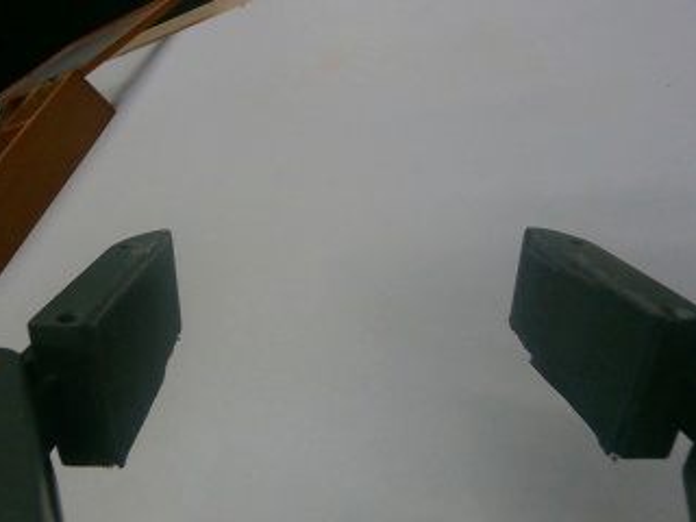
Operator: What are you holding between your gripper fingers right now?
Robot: Nothing, the gripper is empty
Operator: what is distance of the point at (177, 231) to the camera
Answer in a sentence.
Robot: In camera coordinates, the point at (177, 231) has a depth of 11 inches.
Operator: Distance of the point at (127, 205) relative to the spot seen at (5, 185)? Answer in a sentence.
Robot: Measured point to point, the spot seen at (5, 185) and the point at (127, 205) are 5 inches apart.
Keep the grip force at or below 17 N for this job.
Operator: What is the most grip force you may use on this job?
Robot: The most grip force I may use is 17 N.
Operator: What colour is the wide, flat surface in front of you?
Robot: Pale grey or off-white
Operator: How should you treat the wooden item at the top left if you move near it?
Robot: Approach slowly and avoid bumping its edges
